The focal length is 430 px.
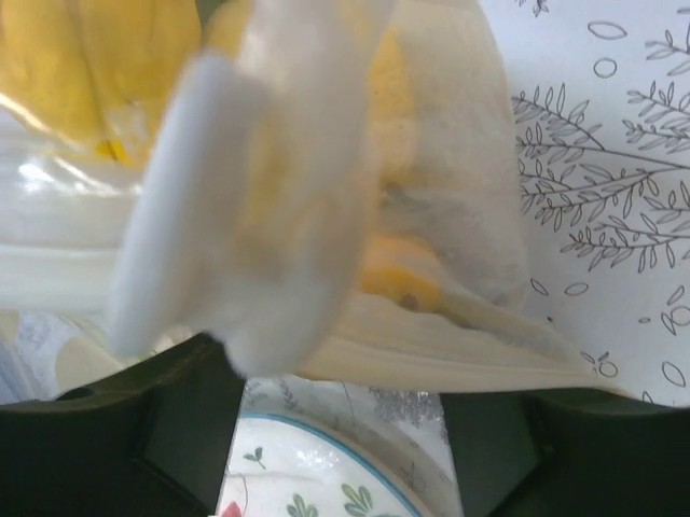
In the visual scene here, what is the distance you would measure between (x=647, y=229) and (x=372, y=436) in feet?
0.475

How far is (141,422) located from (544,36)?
16.2 centimetres

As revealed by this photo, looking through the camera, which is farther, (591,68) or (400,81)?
(400,81)

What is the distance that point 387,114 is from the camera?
15.8 cm

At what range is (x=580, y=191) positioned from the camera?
5.61 inches

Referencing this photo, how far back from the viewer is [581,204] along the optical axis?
0.143m

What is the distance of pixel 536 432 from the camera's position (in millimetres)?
67

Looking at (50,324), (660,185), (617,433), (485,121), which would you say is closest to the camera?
(617,433)

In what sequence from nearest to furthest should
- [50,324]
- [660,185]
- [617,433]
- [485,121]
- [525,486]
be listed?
[617,433]
[525,486]
[660,185]
[485,121]
[50,324]

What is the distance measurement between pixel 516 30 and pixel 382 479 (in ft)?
0.596

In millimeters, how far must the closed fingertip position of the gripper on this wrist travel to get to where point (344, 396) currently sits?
78

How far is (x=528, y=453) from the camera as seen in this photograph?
2.76 inches

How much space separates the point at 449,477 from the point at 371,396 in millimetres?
48

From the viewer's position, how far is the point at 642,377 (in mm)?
140

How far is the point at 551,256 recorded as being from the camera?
0.150 meters

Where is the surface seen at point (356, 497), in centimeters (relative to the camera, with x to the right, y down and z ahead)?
(0.5, 11.5, 20.6)

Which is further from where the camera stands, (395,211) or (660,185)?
(395,211)

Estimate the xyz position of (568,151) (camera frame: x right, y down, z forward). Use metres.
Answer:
(0.076, -0.038, 0.143)

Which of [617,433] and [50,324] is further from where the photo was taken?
[50,324]

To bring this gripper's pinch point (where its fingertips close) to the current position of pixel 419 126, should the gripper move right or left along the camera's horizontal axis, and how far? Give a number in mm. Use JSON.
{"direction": "right", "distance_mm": 30}

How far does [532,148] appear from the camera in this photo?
149 millimetres

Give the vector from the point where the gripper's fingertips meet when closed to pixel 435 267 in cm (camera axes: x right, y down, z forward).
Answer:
(3.5, -1.7, 1.1)

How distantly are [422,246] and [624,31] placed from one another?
0.305 ft

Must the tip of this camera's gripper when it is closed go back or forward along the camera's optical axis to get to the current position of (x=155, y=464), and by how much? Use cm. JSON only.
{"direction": "back", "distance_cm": 7.5}

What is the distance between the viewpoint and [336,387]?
21.3cm

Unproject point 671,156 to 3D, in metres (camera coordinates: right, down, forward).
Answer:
(0.100, -0.033, 0.128)

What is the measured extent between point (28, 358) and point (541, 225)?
1.661 ft
